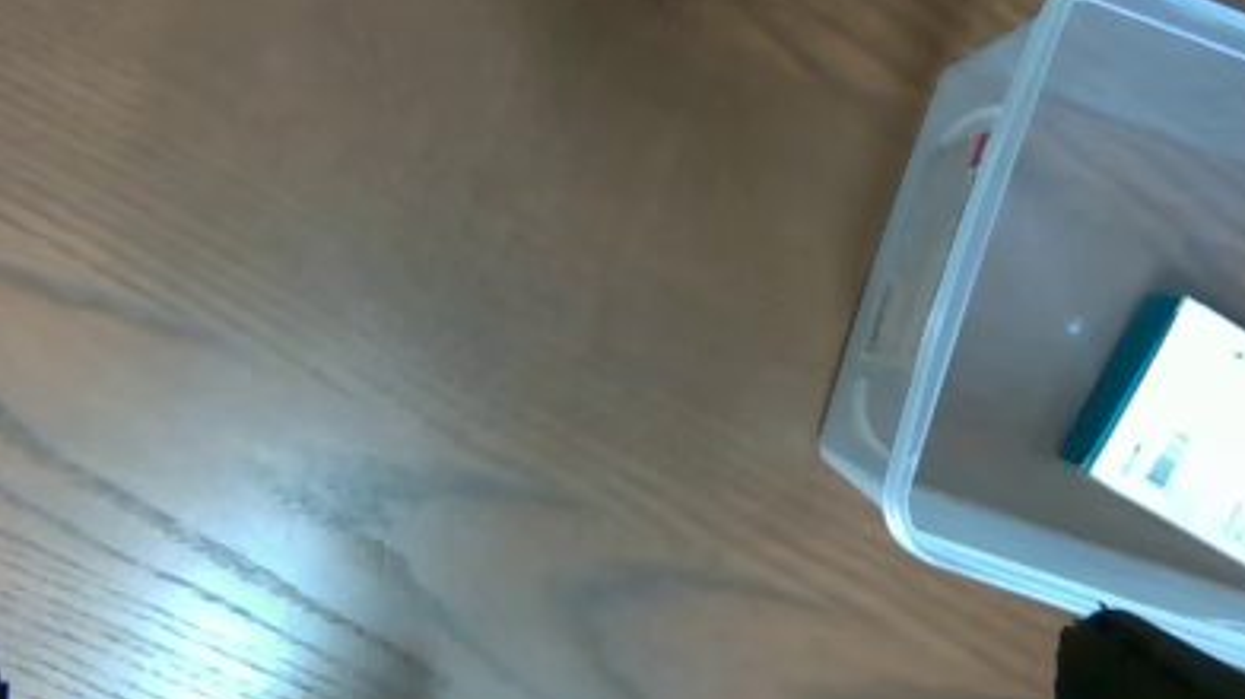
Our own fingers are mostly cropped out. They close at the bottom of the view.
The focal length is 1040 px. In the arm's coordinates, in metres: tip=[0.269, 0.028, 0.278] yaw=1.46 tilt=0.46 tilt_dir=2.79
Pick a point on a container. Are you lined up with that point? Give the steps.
Container: at (1167, 150)
Going straight down, the gripper lands at: (468, 388)
Error right in the image ≈ 0.275 m
Error up in the image ≈ 0.093 m
Image right, in the arm's axes = (cos(yaw), sin(yaw)) = (cos(1.46), sin(1.46)) = (0.111, 0.994)
Image up, in the arm's axes = (-sin(yaw), cos(yaw)) = (-0.994, 0.111)
Move = error right × image right + error up × image up = 0.275 × (0.111, 0.994) + 0.093 × (-0.994, 0.111) = (-0.062, 0.284) m
Goal = tip + move = (0.269, 0.028) + (-0.062, 0.284) = (0.207, 0.312) m
Distance to move = √((-0.062)² + 0.284²) = 0.291 m
Lined up (within 0.02 m)? 0.291 ≥ 0.02, so no
